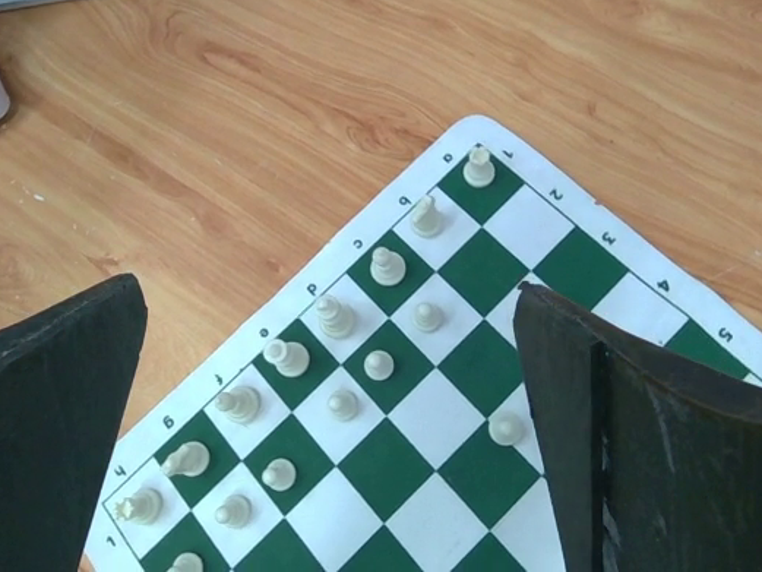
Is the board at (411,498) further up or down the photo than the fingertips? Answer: Down
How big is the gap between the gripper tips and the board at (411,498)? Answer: About 21.2 cm
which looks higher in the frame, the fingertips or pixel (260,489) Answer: The fingertips
